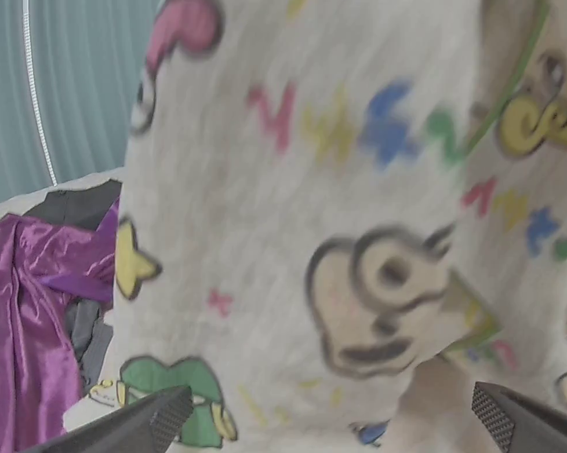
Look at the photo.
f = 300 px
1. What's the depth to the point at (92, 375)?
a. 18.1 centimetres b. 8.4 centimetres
a
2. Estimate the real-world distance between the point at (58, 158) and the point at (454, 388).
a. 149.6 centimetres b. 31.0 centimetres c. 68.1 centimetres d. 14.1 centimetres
a
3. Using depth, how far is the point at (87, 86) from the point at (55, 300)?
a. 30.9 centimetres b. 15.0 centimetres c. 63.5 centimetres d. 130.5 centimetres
d
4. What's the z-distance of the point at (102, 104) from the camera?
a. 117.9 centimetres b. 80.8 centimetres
a
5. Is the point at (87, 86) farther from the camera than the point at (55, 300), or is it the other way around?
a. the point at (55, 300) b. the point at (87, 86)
b
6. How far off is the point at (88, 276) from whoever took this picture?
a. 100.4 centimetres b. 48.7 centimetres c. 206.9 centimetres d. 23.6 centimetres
d
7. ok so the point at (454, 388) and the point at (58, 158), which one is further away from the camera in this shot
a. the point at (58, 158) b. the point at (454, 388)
a
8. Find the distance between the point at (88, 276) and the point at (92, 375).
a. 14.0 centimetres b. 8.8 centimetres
b
